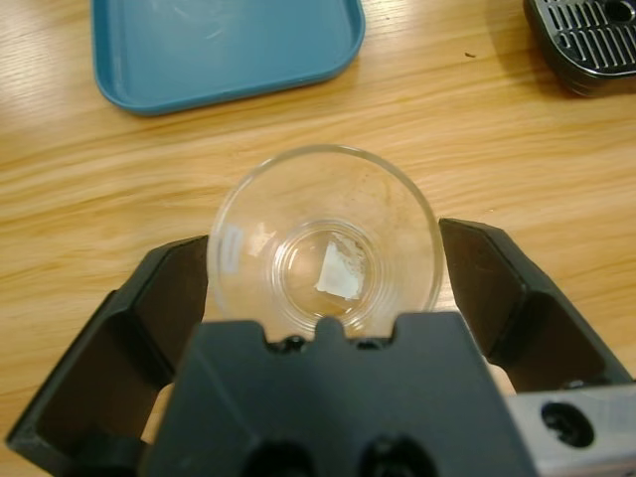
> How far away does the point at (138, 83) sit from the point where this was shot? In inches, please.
7.4 in.
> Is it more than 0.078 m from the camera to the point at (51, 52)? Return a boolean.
True
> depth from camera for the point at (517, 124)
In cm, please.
18.1 cm.
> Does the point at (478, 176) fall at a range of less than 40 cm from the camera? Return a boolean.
True
